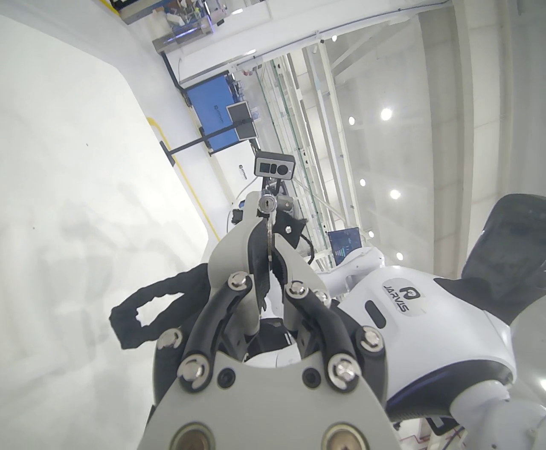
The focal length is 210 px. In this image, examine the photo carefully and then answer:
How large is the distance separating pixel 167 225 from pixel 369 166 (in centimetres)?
501.1

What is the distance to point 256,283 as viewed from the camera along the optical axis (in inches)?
4.34

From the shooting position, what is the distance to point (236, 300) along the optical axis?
0.085 metres

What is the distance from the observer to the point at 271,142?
478.1 centimetres

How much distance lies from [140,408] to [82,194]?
0.333 m

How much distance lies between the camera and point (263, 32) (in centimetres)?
319.9

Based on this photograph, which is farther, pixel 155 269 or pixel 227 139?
pixel 227 139

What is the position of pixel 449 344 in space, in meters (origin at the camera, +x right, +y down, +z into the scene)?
(0.293, 0.181, 0.307)

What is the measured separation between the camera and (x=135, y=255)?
37.9 centimetres

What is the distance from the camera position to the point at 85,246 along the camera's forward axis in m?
0.285

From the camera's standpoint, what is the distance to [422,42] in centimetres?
284.0

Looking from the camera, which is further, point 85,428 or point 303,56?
point 303,56

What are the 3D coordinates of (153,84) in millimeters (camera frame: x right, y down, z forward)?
(-1571, -2040, 2665)

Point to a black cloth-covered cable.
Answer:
(137, 316)

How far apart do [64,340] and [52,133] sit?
0.998 ft

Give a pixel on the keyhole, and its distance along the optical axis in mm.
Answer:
[267, 205], 142 mm

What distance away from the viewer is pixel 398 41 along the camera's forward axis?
3102mm

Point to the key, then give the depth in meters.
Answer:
[268,236], 0.128 meters

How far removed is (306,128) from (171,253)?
16.864ft

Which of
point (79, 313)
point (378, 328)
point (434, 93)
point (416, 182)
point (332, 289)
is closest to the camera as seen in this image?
point (79, 313)
